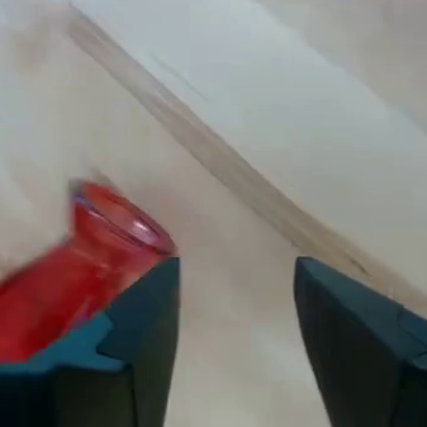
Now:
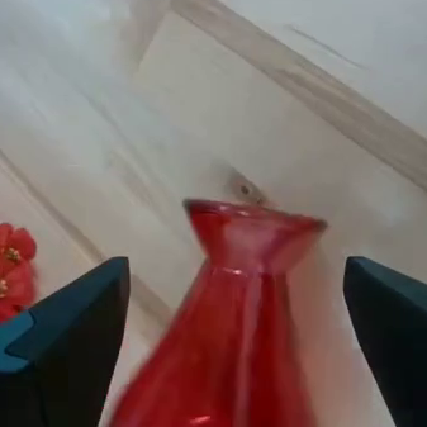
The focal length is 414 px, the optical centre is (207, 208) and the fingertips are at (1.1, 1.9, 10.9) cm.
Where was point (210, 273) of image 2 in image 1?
[68, 248]
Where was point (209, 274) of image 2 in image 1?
[67, 249]
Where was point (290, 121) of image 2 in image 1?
[148, 138]
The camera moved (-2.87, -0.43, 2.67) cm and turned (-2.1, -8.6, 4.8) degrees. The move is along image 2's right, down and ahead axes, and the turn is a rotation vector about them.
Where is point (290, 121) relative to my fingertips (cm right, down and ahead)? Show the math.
In image 1: (148, 138)
Lens distortion: small
Corrected for the turn = (148, 138) rotated by (2.1, 8.6, -4.8) degrees = (204, 126)
Shift in x = 204 - 290 = -86 px
Pixels from centre = 204 - 207 = -3 px
Depth = (focal length · move right - pixels from centre · move ahead) / shift = (414 · (-2.87) - (-3) · 2.67) / (-86) = (-1188.18 - (-8.01)) / (-86) = -1180.17 / (-86) = 13.7 cm
Right of the camera = (x - centre x) · depth / focal length = (290 - 207) · 13.7 / 414 = 2.7 cm
Down from the camera = (y - centre y) · depth / focal length = (121 - 208) · 13.7 / 414 = -2.9 cm
From the fingertips = (right, down, depth) - fingertips = (2.7, -2.9, 13.7) - (1.1, 1.9, 10.9) = (1.6, -4.8, 2.8) cm
Would closing now pinch that exact spot? no
